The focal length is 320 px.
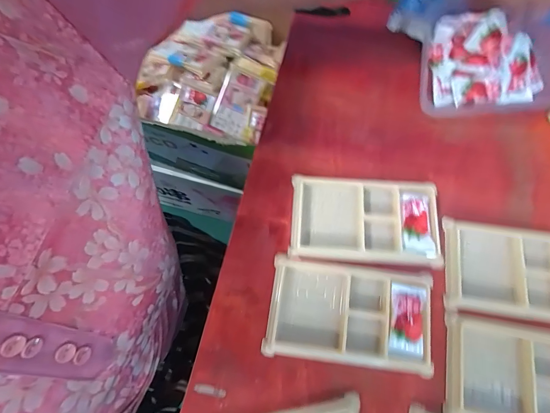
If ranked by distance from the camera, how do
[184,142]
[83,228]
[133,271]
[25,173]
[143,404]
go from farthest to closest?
[184,142], [143,404], [133,271], [83,228], [25,173]

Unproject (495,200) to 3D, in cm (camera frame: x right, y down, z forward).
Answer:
(22.1, -0.6, 30.8)

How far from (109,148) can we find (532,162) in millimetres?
386

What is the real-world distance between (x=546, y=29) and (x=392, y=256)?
0.351m

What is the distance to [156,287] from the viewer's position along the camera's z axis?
308mm

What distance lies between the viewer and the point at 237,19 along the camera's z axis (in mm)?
680

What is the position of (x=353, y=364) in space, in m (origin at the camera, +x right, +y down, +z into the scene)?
(0.063, 0.127, 0.257)

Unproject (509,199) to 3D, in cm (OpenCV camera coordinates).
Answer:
(23.5, -0.7, 30.7)

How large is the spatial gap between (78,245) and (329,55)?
1.017 ft

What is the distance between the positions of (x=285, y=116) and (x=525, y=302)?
0.279m

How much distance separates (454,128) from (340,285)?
0.202 m

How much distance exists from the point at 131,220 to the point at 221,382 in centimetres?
14.7

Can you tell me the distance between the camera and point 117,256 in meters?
0.268

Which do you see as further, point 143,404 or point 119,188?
point 143,404

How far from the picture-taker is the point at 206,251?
1.570ft

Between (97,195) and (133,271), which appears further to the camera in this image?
(133,271)

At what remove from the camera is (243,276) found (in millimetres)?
289

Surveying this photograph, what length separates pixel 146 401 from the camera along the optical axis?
0.373 meters

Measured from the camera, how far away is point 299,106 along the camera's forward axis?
34.4 cm

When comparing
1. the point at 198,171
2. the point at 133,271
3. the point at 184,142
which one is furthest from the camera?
the point at 198,171

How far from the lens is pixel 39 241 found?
0.713ft

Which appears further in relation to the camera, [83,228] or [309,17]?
[309,17]

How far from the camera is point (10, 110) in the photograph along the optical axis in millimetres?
196
